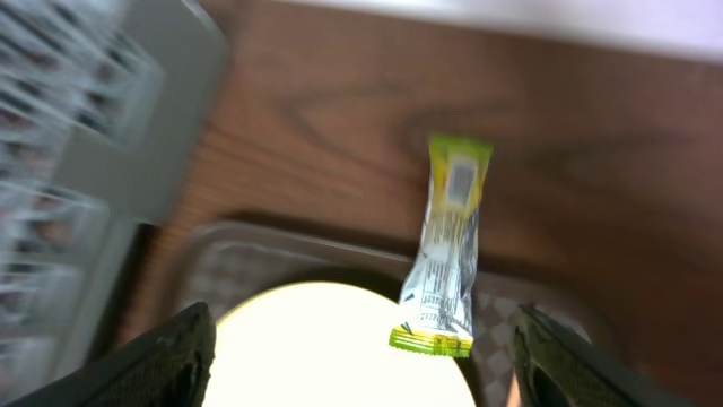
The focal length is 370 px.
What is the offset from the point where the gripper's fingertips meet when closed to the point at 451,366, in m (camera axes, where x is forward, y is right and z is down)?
(0.129, 0.057, 0.066)

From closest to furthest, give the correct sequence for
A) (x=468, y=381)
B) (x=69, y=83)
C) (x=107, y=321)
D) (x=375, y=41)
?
(x=69, y=83), (x=468, y=381), (x=107, y=321), (x=375, y=41)

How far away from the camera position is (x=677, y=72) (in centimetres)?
27.1

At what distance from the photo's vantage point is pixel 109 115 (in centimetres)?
21.7

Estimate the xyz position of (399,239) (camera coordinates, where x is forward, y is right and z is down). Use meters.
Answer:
(0.258, 0.029, 0.026)

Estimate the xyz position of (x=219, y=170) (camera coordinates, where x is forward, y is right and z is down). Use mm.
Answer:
(289, -109, -25)

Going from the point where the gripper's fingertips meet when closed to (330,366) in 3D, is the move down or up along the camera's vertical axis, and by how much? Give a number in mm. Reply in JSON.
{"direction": "down", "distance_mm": 72}

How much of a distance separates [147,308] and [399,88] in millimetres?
251

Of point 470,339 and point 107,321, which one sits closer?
point 470,339

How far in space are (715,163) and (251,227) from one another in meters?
0.330

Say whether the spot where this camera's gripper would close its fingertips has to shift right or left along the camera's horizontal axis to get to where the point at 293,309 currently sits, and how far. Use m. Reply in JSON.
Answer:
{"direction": "left", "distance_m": 0.042}

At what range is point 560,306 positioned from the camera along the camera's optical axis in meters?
0.234

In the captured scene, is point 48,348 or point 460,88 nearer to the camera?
point 48,348

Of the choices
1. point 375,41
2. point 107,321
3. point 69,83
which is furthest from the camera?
point 375,41

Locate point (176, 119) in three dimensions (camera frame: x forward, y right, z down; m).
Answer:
(0.271, -0.135, -0.061)

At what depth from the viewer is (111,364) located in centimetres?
6.3

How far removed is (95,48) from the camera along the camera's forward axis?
204 millimetres

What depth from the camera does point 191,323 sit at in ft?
0.277

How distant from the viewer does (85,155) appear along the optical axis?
0.676ft

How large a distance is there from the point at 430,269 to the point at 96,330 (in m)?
0.221

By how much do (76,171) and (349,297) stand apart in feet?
0.570

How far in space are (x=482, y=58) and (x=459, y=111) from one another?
5.0 centimetres

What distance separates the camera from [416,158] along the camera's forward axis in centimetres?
27.3

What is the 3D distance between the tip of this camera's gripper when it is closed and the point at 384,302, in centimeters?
13.7

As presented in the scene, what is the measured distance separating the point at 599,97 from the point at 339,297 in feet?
0.787

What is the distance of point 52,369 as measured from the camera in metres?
0.212

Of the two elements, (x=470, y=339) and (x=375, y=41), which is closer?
(x=470, y=339)
